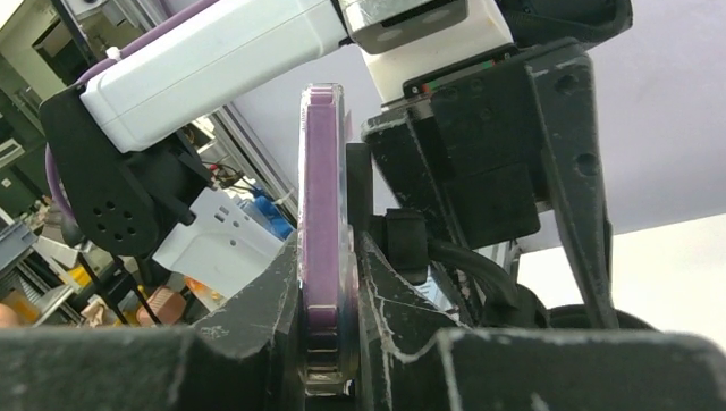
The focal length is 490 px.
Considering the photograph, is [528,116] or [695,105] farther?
[695,105]

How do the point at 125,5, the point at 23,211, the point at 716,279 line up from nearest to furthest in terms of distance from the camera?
1. the point at 716,279
2. the point at 125,5
3. the point at 23,211

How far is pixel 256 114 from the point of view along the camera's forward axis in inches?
27.88

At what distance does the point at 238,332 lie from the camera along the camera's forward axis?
74mm

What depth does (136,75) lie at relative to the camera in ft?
0.967

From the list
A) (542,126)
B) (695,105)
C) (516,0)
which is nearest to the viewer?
(542,126)

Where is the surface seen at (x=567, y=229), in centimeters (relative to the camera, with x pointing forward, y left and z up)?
(19.1, -7.7, -0.9)

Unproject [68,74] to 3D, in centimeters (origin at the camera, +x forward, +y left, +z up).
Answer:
(446.0, 281.4, 125.1)

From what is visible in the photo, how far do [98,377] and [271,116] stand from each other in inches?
27.31

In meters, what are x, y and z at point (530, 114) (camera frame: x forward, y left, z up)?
(0.194, -0.065, 0.036)

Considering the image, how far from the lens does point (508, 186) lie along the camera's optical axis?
20.5 cm

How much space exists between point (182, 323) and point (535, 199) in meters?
2.928

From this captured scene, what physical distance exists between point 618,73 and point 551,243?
234 millimetres

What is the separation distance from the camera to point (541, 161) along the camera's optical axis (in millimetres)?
199

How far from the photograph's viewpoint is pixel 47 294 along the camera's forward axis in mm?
3099

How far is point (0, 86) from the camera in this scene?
4.223m

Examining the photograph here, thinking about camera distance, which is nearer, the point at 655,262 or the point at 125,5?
the point at 655,262

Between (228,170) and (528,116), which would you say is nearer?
(528,116)

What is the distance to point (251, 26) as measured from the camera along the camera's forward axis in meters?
0.273

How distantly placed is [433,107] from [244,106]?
55.9cm

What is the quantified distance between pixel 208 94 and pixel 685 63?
1.560 ft

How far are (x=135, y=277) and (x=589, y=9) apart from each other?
2.802 meters

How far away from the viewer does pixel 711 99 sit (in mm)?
518
